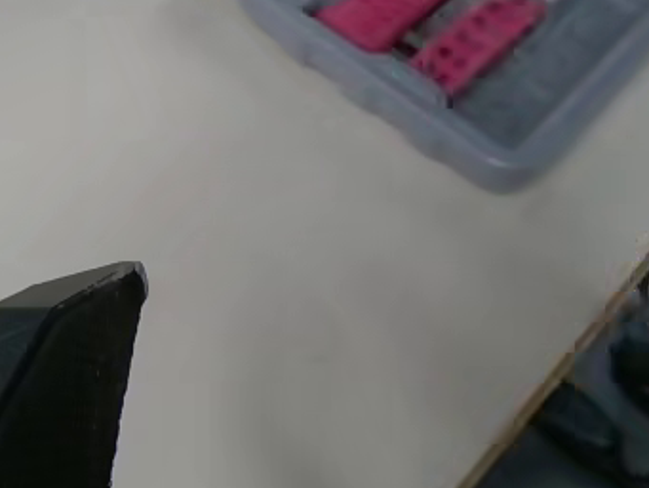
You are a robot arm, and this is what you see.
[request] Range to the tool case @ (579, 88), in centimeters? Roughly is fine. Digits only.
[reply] 21
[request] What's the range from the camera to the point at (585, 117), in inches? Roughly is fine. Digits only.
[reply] 8
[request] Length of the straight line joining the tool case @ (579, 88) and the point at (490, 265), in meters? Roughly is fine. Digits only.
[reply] 0.06
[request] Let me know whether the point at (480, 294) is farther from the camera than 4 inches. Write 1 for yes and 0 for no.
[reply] 1
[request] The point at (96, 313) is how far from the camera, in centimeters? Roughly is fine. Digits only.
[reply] 8
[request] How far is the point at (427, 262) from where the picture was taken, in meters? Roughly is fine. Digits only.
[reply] 0.20
